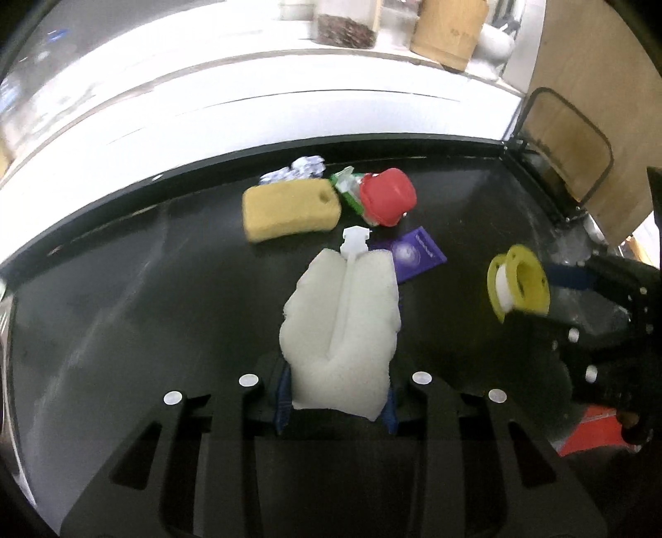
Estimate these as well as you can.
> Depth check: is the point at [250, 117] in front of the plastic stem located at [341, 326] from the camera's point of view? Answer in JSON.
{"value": false}
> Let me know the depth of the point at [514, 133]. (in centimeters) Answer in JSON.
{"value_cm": 38.7}
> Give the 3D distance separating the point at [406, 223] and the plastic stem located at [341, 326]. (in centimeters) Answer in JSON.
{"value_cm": 24.1}
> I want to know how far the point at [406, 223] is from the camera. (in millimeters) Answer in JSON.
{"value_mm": 307}
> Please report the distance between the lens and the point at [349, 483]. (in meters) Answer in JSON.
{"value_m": 0.158}
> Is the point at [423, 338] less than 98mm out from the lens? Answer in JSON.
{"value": false}
